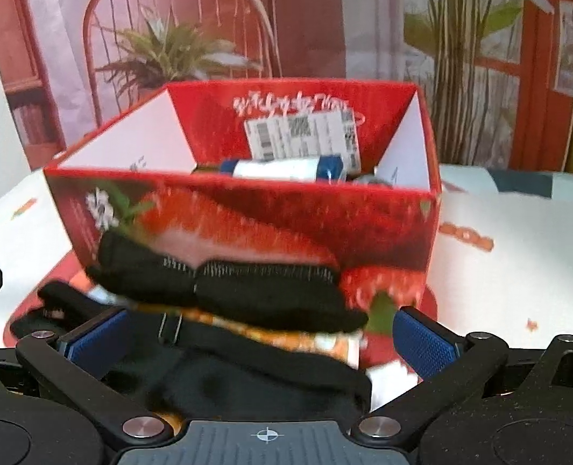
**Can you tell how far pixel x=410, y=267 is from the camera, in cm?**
approximately 25.7 centimetres

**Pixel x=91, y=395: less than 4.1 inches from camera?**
yes

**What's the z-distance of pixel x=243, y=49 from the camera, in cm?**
approximately 64.0 centimetres

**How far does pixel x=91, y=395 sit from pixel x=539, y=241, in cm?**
approximately 43.6 centimetres

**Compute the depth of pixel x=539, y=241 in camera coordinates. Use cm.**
approximately 37.0 centimetres

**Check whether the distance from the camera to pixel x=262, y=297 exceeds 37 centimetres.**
no

